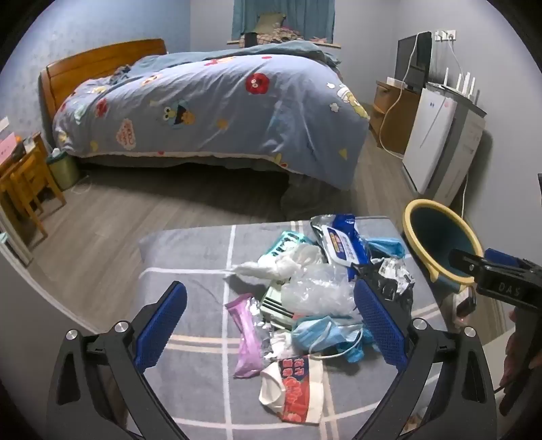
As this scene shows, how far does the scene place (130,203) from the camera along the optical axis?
0.795 meters

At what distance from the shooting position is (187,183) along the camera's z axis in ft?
2.947

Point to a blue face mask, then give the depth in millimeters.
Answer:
(325, 335), 213 millimeters

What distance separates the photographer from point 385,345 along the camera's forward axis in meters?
0.067

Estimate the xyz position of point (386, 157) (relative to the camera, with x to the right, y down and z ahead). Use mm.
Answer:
(781, -446, 1214)

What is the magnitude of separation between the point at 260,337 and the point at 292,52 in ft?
2.711

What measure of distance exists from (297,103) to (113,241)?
32.04 inches

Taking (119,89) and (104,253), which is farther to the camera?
(119,89)

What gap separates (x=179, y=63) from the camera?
2.485 feet

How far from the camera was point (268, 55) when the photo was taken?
56.9 centimetres

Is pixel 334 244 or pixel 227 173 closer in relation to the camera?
pixel 334 244

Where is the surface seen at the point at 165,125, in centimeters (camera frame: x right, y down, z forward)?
(-40.7, -37.7, 66.6)

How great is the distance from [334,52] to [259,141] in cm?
270.5

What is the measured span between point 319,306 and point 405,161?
3.996ft

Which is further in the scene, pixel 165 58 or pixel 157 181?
pixel 165 58

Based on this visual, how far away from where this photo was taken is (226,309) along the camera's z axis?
0.285m

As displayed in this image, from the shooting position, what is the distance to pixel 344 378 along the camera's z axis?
0.685 ft

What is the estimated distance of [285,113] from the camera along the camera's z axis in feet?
1.780

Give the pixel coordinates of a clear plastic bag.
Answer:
(318, 290)
